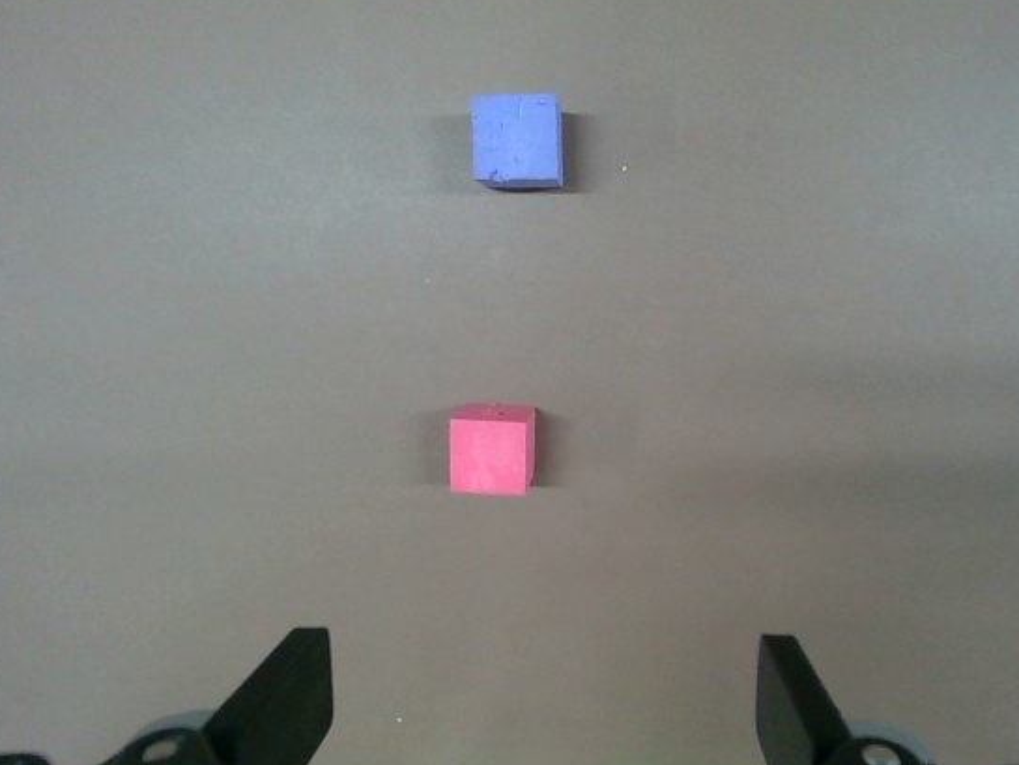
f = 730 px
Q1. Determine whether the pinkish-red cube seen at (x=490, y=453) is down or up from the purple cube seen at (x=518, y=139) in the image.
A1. Down.

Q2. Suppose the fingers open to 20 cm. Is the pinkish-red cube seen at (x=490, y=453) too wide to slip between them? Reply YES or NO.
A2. NO.

